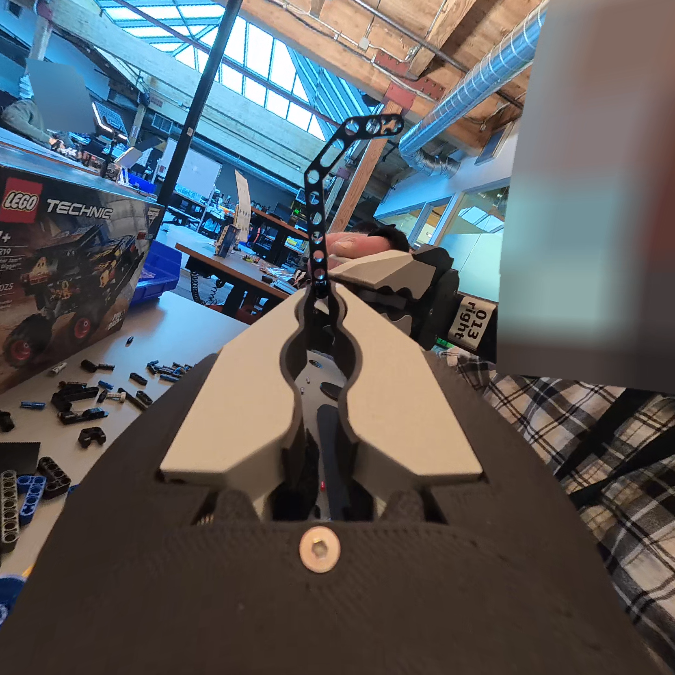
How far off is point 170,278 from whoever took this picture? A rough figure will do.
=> 64 centimetres
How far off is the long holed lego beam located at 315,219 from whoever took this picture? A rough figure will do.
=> 14 centimetres
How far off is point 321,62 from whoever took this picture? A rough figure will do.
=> 367 centimetres
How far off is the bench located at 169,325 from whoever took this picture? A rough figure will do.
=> 56 centimetres
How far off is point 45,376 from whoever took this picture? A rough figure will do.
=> 31 centimetres
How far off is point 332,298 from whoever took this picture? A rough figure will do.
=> 12 centimetres
